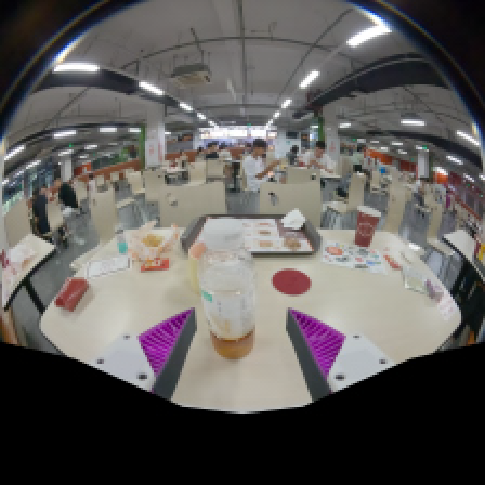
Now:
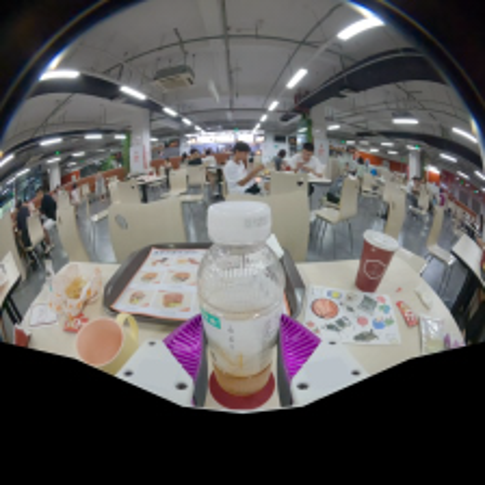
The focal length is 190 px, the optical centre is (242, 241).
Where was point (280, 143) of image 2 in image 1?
[292, 139]
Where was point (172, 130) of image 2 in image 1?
[185, 125]
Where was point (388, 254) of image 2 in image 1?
[374, 219]
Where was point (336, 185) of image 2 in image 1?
[345, 180]
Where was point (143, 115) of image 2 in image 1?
[159, 110]
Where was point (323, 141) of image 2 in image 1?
[334, 139]
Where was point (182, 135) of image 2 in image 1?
[196, 129]
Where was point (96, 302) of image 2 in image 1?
[171, 250]
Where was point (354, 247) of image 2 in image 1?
hidden
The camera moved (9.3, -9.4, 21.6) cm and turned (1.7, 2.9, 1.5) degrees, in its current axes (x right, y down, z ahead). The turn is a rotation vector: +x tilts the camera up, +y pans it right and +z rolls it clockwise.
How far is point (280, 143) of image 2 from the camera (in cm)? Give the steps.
Match in image 1: (292, 139)
Lens distortion: too large to triangulate
Depth by eye ≈ 685.9 cm
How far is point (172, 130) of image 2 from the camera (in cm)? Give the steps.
Match in image 1: (185, 125)
Lens distortion: too large to triangulate
Depth by eye ≈ 664.2 cm
